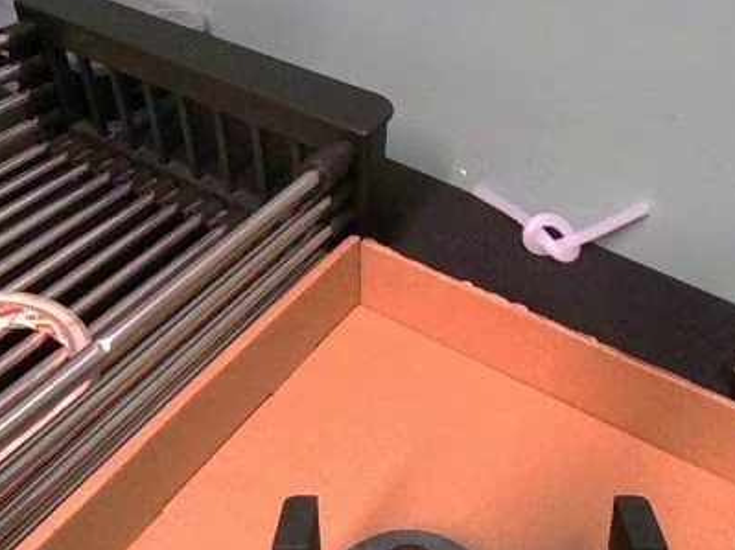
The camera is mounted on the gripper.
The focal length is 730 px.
**Question:** Depth of the black box bars at <124, 199> from the viewer?
**Answer:** 40.0 cm.

**Question:** What distance is the brown box floor at <455, 436> from the camera at?
**Answer:** Looks like 29.3 cm.

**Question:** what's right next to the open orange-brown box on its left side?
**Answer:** a black frame with a bunch of shiny metal bars is next to it on the left.

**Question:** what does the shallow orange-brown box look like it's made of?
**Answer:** looks like cardboard

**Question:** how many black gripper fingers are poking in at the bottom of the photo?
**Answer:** there are two black gripper fingers at the bottom.

